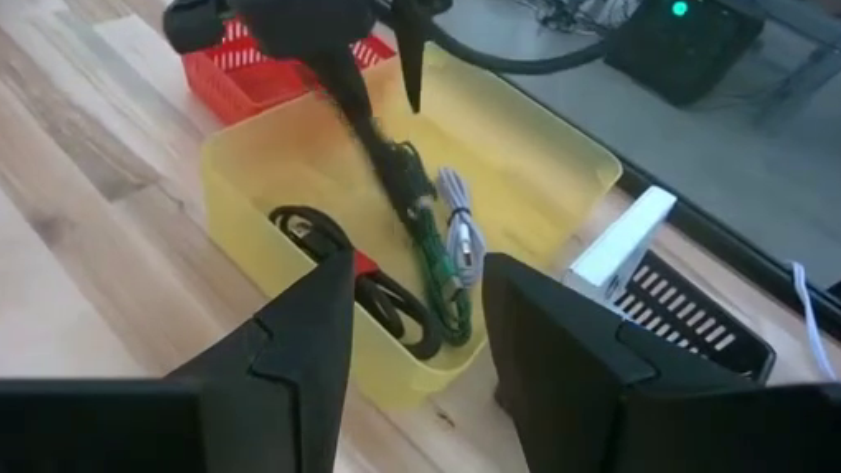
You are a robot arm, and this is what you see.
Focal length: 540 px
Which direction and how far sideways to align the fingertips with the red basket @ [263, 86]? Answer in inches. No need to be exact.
Left 4 inches

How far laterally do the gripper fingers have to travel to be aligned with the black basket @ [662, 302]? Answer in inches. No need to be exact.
Right 7 inches

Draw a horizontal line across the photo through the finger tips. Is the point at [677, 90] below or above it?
Above

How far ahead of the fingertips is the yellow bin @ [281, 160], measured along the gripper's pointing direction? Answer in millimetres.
Approx. 266 millimetres

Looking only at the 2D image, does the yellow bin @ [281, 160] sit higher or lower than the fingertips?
Higher

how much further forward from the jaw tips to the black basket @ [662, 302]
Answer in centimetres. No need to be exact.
Approx. 21 centimetres

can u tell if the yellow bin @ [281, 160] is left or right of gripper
Left

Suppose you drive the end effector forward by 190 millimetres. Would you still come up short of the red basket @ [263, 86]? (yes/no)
Yes

